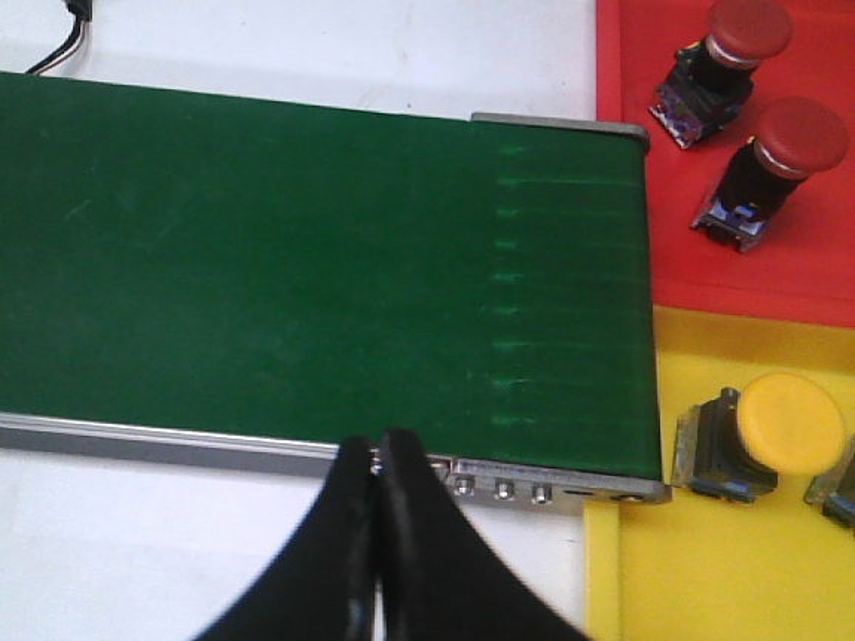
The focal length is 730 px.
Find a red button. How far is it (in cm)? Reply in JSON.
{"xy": [751, 26], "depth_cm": 33.7}
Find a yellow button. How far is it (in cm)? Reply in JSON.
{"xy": [790, 424], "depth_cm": 26.3}
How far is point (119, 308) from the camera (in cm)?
28.4
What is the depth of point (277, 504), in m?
0.323
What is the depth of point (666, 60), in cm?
42.5
